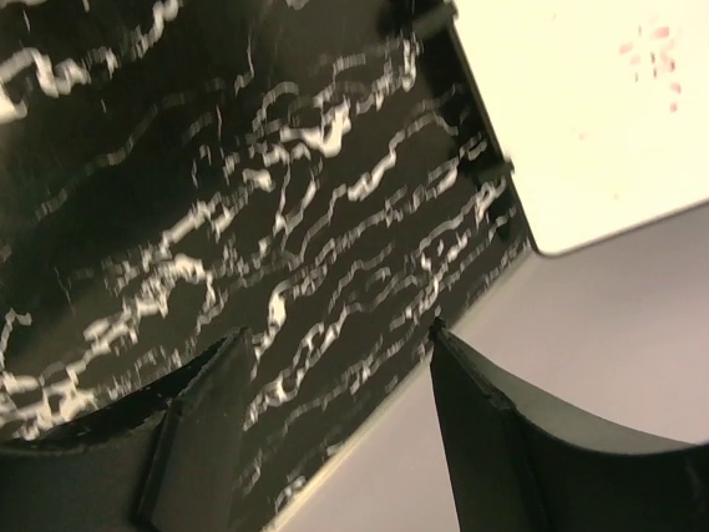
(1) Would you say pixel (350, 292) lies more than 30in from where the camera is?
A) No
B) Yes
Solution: A
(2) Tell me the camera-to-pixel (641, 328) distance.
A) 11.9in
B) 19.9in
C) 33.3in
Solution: B
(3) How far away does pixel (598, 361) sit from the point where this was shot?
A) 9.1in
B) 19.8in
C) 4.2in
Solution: B
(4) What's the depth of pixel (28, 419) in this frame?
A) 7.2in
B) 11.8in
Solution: B
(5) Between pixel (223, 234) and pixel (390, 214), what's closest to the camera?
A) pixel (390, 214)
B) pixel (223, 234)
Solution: B
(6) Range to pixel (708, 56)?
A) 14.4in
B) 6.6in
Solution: A
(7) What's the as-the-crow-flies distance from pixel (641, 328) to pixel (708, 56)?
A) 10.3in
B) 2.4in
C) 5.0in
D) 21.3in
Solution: A
